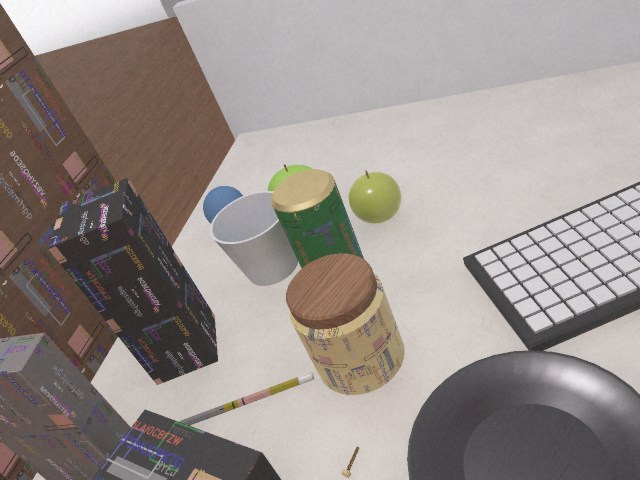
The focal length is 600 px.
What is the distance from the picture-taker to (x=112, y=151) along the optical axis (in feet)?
11.055

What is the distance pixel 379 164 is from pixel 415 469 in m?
0.450

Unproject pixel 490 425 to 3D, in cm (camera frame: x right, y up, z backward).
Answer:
(13.1, -14.2, -45.6)

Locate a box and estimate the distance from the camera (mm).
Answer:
[135, 280], 533 mm

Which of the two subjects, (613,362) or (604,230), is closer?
(613,362)

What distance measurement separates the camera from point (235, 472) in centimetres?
41.0

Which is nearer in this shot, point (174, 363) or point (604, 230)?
point (604, 230)

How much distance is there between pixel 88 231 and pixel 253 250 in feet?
0.598

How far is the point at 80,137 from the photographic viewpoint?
43.27 inches

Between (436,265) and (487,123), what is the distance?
26.8 centimetres

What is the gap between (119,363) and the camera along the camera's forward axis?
657 mm

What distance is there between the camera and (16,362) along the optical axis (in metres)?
0.445

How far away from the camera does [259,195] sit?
68.6 centimetres

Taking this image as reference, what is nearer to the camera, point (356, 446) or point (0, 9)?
point (356, 446)

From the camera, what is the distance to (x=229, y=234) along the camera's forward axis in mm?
687

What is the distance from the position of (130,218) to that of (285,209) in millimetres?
140

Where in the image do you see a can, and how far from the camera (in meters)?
[314, 216], 0.562 meters

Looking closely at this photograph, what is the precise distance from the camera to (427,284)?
0.597 meters

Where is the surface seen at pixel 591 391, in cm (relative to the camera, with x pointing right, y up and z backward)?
(20.1, -11.2, -44.0)
